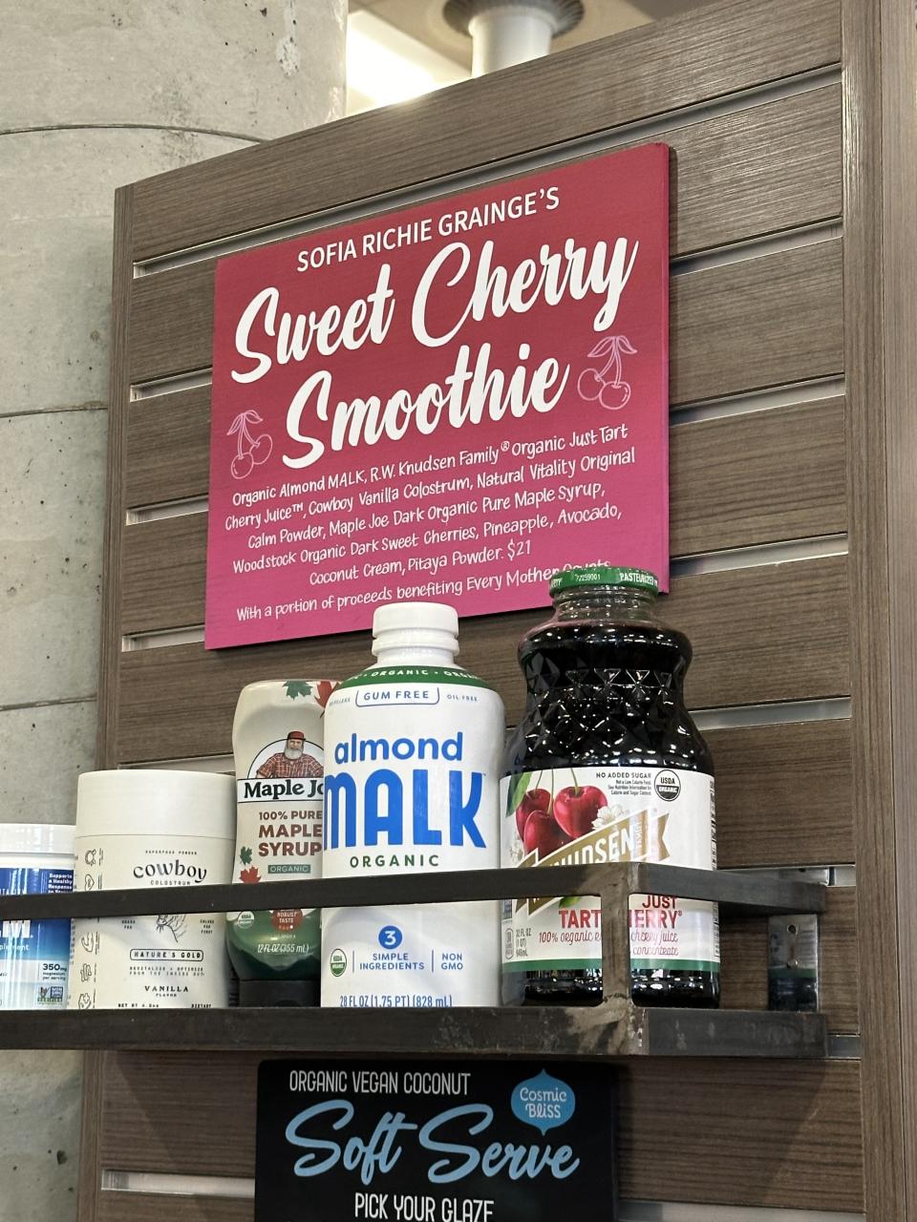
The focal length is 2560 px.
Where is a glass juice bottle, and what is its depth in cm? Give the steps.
Location: (607, 795)
Endpoints: (601, 565), (601, 998)
Size in pixels = 998 - 565 = 433 px
Real size ≈ 21.0 cm
Depth = focal length · real size / size in pixels = 2560 · 21.0 / 433 = 124.2 cm
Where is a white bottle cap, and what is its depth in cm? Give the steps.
Location: (415, 627)
Endpoints: (373, 627), (458, 626)
Size in pixels = √((458 - 373)² + (627 - 626)²) = 85 px
Real size ≈ 4.3 cm
Depth = focal length · real size / size in pixels = 2560 · 4.3 / 85 = 129.5 cm
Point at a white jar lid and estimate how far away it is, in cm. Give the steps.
Location: (156, 803)
Endpoints: (77, 802), (235, 806)
Size in pixels = √((235 - 77)² + (806 - 802)²) = 158 px
Real size ≈ 8.4 cm
Depth = focal length · real size / size in pixels = 2560 · 8.4 / 158 = 136.1 cm
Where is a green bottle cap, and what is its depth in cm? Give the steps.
Location: (603, 579)
Endpoints: (550, 579), (658, 579)
Size in pixels = 658 - 550 = 108 px
Real size ≈ 5.4 cm
Depth = focal length · real size / size in pixels = 2560 · 5.4 / 108 = 128.0 cm
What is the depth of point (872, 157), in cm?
134.8
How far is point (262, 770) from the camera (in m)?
1.372
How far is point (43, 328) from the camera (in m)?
1.684
